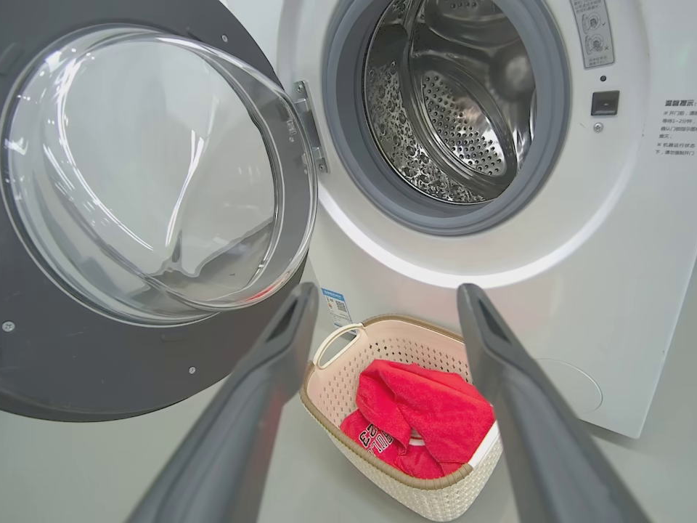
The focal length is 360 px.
estimated 3D distance, the surface at column 411, row 396 to the small dark square at column 605, row 103:
430 mm.
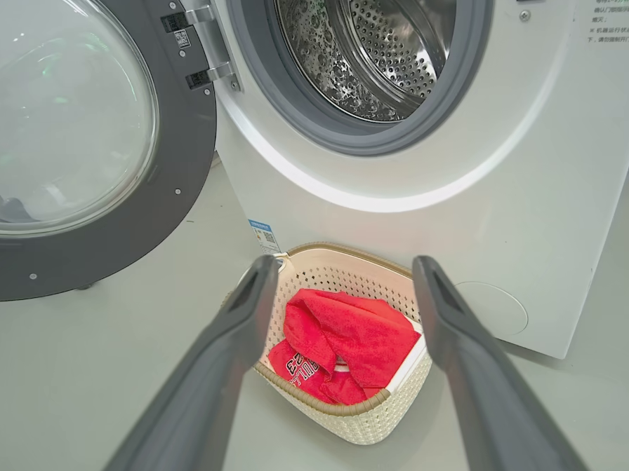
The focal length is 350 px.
estimated 3D distance, the surface at column 162, row 275 to the drum at column 373, row 45:
732 mm.
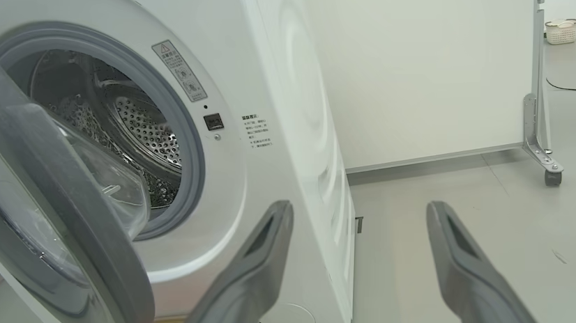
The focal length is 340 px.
estimated 3D distance, the surface at column 415, row 212 to the surface at column 107, row 240:
802 mm.
